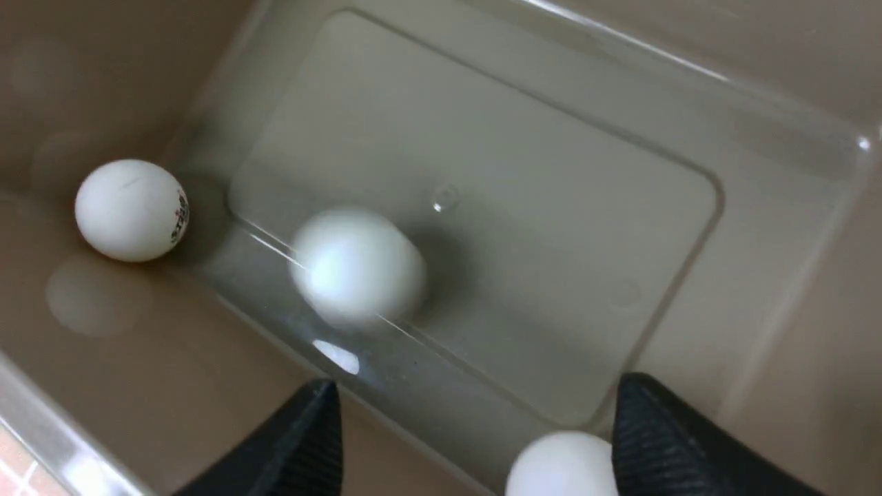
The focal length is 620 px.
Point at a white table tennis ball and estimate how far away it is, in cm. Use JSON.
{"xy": [133, 207], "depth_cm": 22.7}
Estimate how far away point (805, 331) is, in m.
0.181
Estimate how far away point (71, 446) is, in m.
0.144
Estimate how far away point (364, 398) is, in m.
0.226
